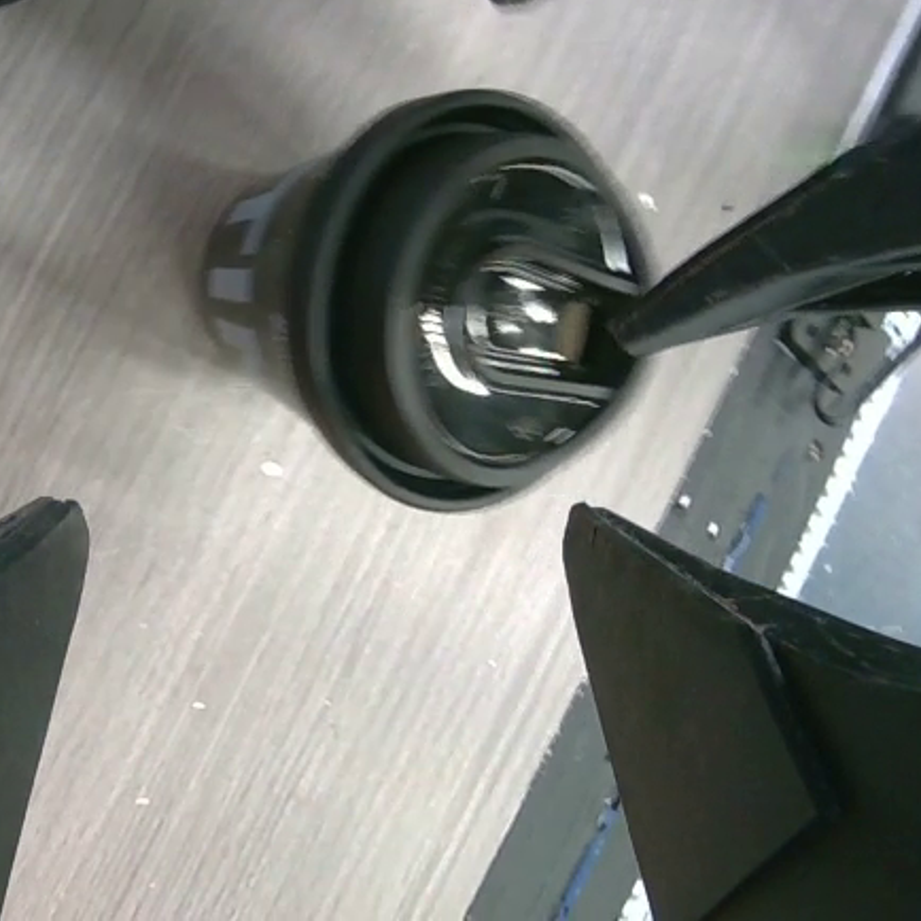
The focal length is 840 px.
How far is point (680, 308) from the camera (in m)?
0.133
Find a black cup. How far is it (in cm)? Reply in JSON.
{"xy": [421, 285], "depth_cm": 15.1}
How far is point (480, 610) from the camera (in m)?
0.326
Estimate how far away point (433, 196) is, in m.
0.149
